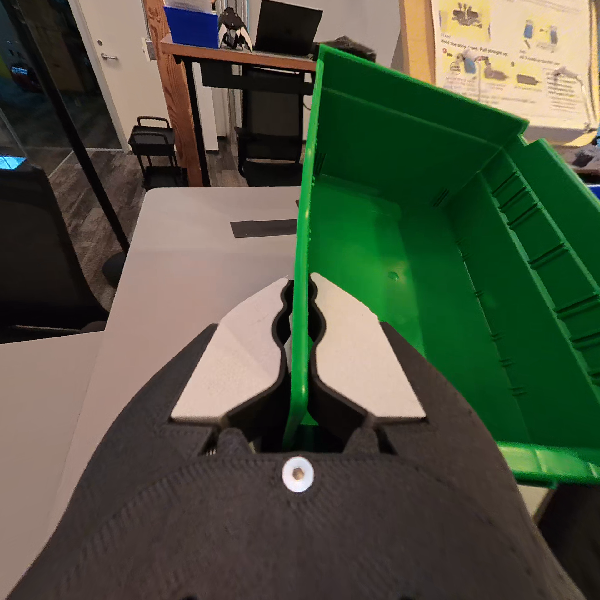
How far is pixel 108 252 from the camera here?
1.88m

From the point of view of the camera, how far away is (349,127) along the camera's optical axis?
247 mm

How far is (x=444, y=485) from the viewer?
0.158 feet

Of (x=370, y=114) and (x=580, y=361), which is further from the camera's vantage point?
(x=370, y=114)

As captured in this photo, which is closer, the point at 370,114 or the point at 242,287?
the point at 370,114

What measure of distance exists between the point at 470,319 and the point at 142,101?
4161 millimetres

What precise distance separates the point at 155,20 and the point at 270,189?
221.7 cm

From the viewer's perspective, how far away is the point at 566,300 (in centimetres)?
18.1

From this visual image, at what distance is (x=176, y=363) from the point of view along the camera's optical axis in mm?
77

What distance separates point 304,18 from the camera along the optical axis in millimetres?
1250

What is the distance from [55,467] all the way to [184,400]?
64.7 cm

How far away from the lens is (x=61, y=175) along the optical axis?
8.557 feet

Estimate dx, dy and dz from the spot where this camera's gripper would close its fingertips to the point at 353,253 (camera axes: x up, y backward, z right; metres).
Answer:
(0.033, -0.098, 0.051)

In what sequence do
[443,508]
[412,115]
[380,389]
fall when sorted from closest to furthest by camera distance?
[443,508] → [380,389] → [412,115]

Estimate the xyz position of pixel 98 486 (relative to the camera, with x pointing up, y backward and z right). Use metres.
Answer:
(-0.038, -0.051, -0.041)

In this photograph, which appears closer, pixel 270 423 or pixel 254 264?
pixel 270 423

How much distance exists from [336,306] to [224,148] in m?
4.29

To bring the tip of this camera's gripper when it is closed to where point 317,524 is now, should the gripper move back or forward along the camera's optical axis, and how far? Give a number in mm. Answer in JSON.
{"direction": "back", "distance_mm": 100}

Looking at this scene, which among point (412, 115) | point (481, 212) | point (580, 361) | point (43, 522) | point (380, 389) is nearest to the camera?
point (380, 389)

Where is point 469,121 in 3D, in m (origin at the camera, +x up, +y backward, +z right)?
(0.171, -0.241, 0.162)

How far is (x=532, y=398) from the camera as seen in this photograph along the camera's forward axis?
0.19 meters

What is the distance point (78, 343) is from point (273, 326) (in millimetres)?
789

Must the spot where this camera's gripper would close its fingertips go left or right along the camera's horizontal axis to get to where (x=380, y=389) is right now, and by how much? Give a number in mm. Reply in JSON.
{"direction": "right", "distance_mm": 22}

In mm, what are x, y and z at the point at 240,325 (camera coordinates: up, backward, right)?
(-9, -92, -22)

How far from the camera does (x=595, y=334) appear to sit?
16.4 cm

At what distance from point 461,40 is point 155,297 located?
48.9 centimetres

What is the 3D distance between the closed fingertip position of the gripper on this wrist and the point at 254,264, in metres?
0.23
